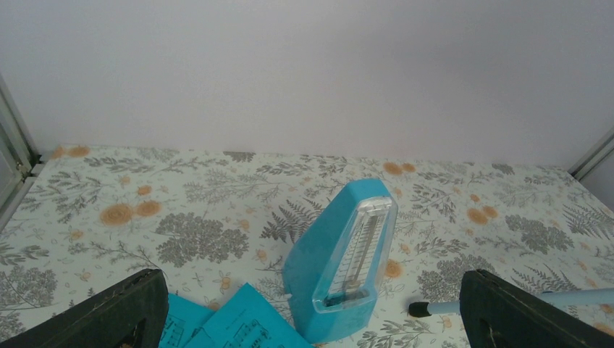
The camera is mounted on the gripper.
what depth is the surface at 277,71 at
1) 50 centimetres
2) 90 centimetres
3) 28 centimetres
1
From where the camera is, is the surface at 503,178 the more distant one compared to the surface at 440,326?
1) No
2) Yes
2
Find the distance between the surface at 321,231 and the camera.
1) 33 centimetres
2) 8 centimetres
3) 17 centimetres
4) 66 centimetres
1
How far is the surface at 503,178 from the surface at 440,326?
1) 44 centimetres
2) 79 centimetres
1
Distance of the surface at 157,188 relative to the surface at 277,71?
1) 45 centimetres
2) 15 centimetres
3) 26 centimetres
3
